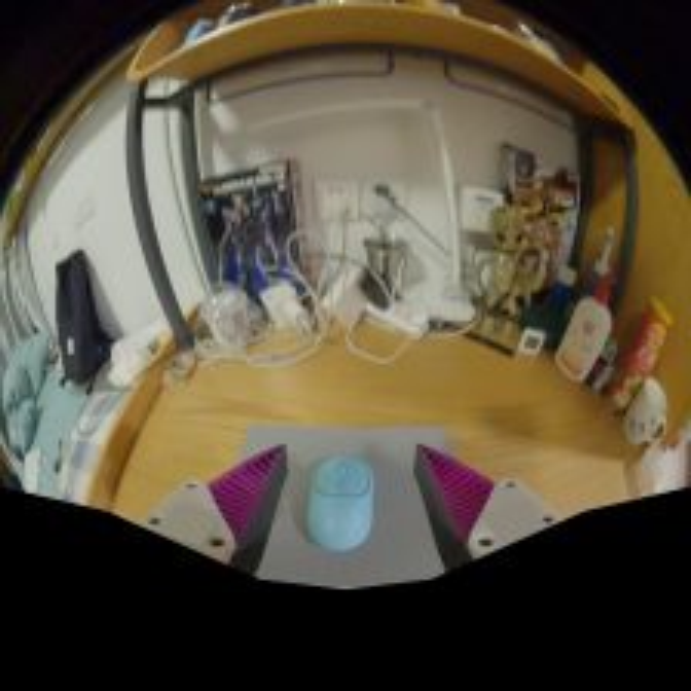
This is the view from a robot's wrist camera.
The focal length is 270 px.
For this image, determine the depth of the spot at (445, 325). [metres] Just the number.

0.476

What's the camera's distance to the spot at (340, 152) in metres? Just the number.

0.426

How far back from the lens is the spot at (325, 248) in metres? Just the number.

0.552

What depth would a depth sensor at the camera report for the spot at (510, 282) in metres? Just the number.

0.430

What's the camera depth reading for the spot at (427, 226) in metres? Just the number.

0.510

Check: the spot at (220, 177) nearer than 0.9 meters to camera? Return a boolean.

True

